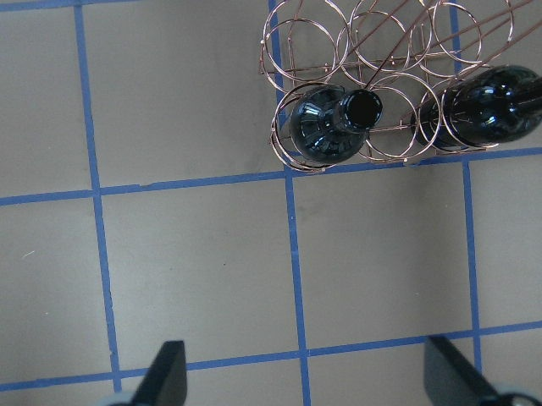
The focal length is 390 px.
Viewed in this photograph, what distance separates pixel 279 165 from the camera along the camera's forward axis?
507 mm

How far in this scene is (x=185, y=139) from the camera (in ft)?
1.634

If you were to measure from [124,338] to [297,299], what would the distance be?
9.06 inches

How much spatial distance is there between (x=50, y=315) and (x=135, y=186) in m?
0.200

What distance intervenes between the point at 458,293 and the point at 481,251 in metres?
0.064

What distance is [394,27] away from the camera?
507 millimetres

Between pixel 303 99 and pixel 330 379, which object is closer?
pixel 303 99

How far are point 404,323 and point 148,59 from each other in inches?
18.89

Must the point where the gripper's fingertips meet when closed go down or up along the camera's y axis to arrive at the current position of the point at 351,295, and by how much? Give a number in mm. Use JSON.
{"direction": "down", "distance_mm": 67}

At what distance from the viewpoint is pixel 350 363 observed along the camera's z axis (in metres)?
0.526

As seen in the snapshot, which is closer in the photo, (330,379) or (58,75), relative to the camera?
(58,75)

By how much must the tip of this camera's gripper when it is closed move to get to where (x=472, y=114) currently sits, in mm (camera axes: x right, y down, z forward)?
(175, -141, 208)

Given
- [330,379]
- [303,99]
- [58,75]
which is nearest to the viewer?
[303,99]

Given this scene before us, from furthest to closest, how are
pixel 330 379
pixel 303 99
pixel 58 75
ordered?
pixel 330 379 > pixel 58 75 > pixel 303 99

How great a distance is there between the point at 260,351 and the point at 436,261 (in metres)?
0.264

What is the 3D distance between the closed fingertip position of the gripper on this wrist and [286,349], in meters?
0.386

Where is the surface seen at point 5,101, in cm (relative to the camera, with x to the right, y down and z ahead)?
(-33.6, -12.3, 48.3)

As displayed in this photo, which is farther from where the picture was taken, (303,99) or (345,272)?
(345,272)

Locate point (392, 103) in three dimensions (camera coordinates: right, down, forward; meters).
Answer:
(0.152, -0.127, 0.511)

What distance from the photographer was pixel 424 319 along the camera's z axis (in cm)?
52.9

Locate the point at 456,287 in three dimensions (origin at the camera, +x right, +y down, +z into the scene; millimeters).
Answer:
(245, 118, 529)

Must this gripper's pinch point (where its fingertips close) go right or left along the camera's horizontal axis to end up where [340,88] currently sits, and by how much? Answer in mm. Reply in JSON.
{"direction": "right", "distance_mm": 46}

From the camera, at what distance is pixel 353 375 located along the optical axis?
52.7cm

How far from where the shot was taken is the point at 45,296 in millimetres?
498

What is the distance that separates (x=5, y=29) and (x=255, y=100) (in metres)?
0.320

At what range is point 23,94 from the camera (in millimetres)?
484

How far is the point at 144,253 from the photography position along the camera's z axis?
502 millimetres
